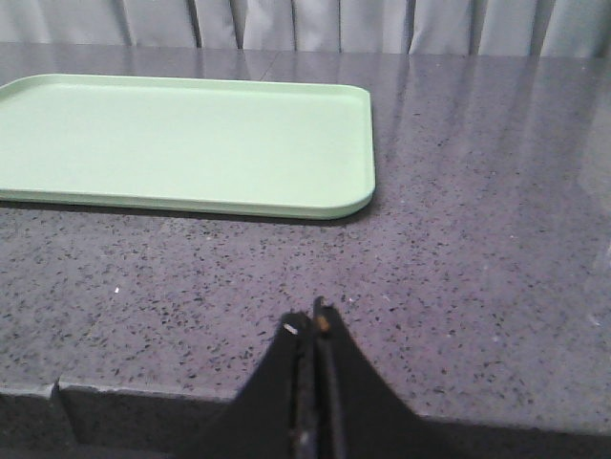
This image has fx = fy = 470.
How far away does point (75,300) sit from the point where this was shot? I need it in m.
0.224
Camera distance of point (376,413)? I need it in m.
0.071
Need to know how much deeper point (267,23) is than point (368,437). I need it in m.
0.639
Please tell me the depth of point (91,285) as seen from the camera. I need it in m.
0.234
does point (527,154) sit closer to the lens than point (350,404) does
no
